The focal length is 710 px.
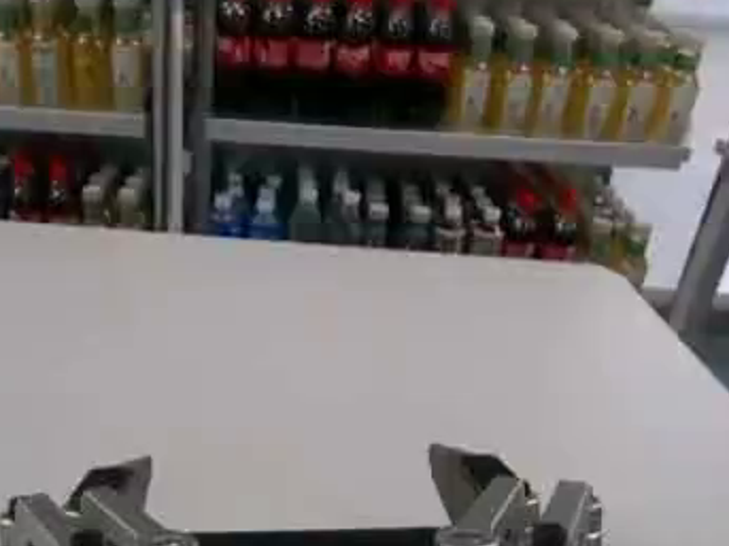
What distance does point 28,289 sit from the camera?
1.646 feet

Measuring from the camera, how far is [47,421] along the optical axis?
370 millimetres

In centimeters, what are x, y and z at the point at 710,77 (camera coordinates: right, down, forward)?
(80.2, -45.2, 178.2)

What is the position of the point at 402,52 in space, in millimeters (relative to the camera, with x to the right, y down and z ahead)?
(62, -385, 1281)

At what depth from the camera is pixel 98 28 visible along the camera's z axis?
4.031ft

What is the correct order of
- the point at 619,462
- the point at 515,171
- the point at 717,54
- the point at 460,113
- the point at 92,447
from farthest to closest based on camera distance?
the point at 717,54, the point at 515,171, the point at 460,113, the point at 619,462, the point at 92,447

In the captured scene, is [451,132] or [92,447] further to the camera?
[451,132]

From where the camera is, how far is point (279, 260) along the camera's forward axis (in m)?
0.606

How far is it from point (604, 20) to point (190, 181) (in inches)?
33.31

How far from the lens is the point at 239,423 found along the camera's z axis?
1.298 feet

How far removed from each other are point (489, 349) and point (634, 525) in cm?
17.0

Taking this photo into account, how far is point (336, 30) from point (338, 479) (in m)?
1.053

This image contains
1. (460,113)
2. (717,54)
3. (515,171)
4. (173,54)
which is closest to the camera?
(173,54)

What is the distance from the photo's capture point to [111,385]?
1.347 ft

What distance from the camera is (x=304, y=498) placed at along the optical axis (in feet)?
1.144

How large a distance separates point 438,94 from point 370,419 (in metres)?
1.017

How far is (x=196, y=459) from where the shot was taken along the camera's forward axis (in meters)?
0.361

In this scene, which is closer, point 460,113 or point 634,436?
point 634,436

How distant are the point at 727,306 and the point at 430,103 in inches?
56.68

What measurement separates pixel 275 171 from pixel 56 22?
51.2 cm

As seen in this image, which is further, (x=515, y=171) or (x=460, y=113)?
(x=515, y=171)

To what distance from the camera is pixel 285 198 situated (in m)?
1.461

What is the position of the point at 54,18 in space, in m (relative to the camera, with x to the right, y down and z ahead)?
(-0.547, -0.450, 1.212)
